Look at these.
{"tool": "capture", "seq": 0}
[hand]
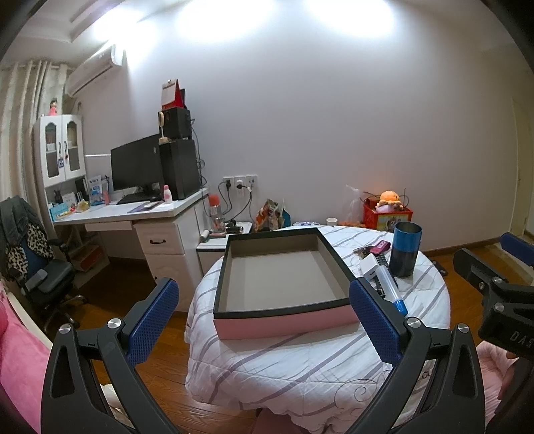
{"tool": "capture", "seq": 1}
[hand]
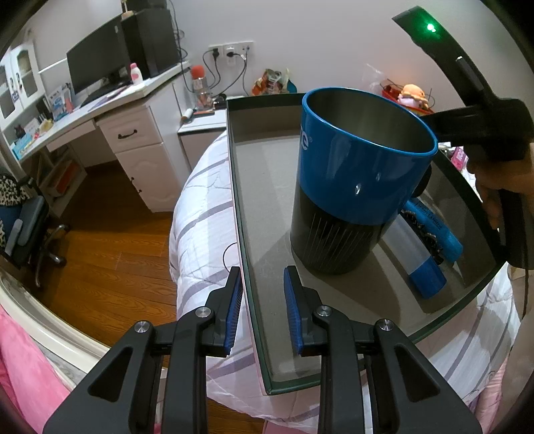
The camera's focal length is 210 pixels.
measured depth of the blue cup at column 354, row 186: 7.1 cm.
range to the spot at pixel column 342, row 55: 77.1 cm.
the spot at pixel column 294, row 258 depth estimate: 15.2 cm.
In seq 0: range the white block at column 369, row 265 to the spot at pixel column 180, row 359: 103.2 cm.
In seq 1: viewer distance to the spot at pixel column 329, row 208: 8.8 cm.
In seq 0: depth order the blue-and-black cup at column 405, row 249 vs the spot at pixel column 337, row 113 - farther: The spot at pixel column 337, row 113.
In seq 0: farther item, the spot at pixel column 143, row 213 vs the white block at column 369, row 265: The spot at pixel column 143, row 213.
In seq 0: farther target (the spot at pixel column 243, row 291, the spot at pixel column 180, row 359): The spot at pixel column 180, row 359.
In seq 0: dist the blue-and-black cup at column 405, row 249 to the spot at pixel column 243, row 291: 34.1 cm.
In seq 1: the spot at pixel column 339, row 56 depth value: 77.8 cm.
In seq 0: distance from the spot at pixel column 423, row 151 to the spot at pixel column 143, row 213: 193.6 cm.
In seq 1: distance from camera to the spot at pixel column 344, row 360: 5.1 cm.
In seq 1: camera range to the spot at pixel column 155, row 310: 76.9 cm.
